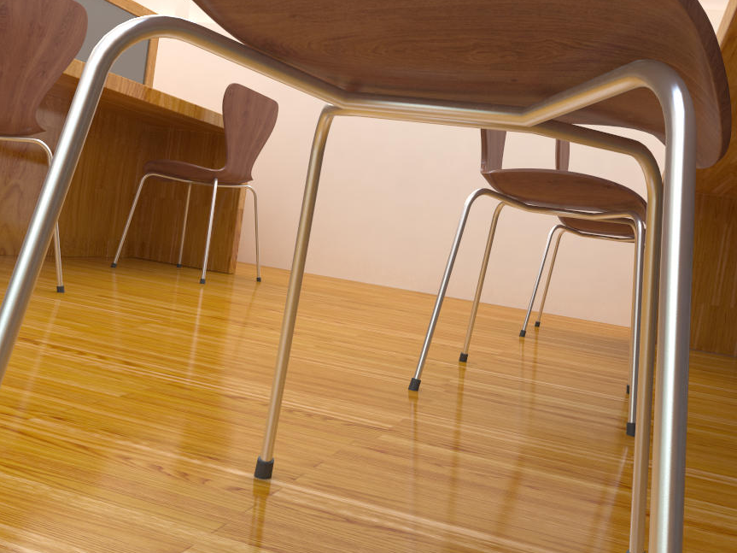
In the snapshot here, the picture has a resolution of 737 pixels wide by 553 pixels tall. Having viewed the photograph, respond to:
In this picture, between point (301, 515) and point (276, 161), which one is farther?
point (276, 161)

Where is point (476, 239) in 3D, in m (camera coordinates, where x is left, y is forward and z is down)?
(-0.50, 3.52, -0.17)

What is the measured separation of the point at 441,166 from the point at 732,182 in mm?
1531

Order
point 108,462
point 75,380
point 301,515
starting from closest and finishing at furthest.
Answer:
point 301,515 → point 108,462 → point 75,380

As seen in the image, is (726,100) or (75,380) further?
(75,380)

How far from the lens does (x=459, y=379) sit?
4.77 ft

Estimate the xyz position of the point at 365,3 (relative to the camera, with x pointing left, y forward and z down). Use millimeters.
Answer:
(2, 355, -129)

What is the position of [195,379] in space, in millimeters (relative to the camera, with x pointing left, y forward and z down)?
(260, 1152, 154)

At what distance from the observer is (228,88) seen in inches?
99.7

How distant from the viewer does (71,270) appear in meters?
2.39

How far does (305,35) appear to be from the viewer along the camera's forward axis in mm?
404

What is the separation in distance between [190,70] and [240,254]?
1.01 m

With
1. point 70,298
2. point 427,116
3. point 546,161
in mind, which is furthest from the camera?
point 546,161

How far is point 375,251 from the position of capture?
3682 millimetres

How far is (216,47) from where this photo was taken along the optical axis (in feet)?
1.43

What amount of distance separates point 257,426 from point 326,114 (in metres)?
0.45

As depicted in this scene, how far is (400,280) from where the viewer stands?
143 inches

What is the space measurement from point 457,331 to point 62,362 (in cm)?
132

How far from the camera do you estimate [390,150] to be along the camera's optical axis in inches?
144

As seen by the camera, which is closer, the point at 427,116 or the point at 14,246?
the point at 427,116

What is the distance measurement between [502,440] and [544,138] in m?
2.59

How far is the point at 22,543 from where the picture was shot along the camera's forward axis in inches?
22.0

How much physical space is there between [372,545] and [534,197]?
83 centimetres
